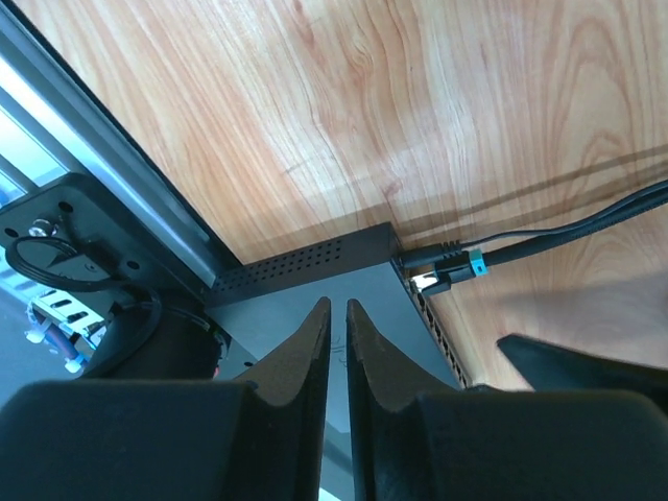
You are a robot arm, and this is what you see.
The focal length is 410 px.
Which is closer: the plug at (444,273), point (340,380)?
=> The plug at (444,273)
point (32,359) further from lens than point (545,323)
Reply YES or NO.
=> YES
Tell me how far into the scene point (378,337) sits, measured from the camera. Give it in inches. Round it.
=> 4 in
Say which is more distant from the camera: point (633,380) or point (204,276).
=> Point (204,276)
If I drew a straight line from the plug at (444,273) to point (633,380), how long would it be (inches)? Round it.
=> 4 in
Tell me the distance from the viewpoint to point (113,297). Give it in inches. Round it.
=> 9 in
